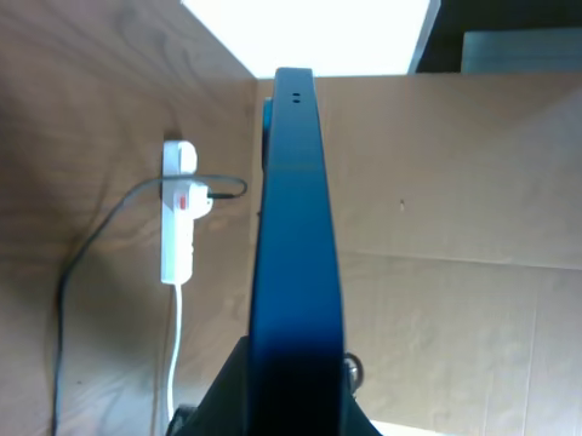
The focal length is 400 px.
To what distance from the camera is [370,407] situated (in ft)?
3.046

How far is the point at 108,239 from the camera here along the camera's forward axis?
0.447 metres

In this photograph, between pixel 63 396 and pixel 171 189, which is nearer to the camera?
pixel 63 396

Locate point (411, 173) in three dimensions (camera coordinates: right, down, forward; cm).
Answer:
(26.8, -9.9, 88.3)

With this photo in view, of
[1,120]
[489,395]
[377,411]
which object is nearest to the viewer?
[1,120]

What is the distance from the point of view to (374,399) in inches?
36.47

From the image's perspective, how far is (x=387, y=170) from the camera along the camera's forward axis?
0.897 m

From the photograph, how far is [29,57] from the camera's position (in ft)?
1.069

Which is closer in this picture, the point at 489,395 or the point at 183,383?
the point at 183,383

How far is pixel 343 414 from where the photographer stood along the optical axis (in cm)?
6.0

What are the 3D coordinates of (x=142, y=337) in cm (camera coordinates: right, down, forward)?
(-20.2, 16.3, 53.0)

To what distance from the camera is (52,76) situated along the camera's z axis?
352 millimetres

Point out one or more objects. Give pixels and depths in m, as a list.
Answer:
- phone [291, 218]: 0.077 m
- cardboard wall [473, 242]: 0.858 m
- socket [178, 218]: 0.561 m

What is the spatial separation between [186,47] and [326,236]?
618 mm

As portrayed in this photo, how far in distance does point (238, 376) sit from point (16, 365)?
35.7cm

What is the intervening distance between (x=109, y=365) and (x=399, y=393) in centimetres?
68.9

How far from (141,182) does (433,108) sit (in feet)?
2.135

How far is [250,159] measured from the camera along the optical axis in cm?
97.3
